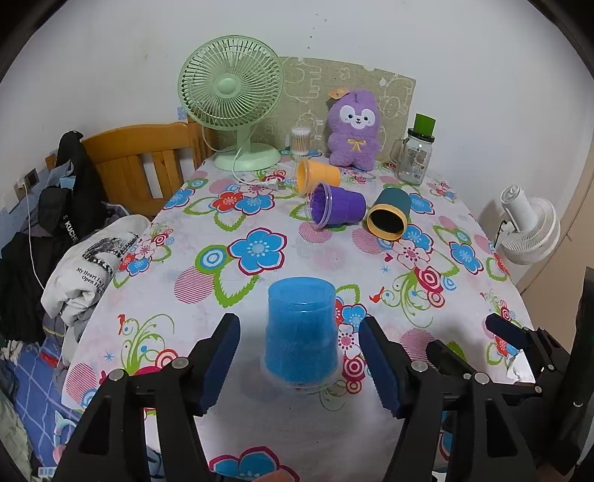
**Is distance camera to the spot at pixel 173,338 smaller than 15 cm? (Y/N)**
N

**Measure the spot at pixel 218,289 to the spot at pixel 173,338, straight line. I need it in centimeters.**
About 8.5 cm

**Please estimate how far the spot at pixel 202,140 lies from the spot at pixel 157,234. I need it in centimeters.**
About 38.4 cm

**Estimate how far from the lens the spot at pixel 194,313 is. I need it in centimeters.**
About 24.6 cm

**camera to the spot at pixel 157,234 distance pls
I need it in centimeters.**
About 34.6 cm

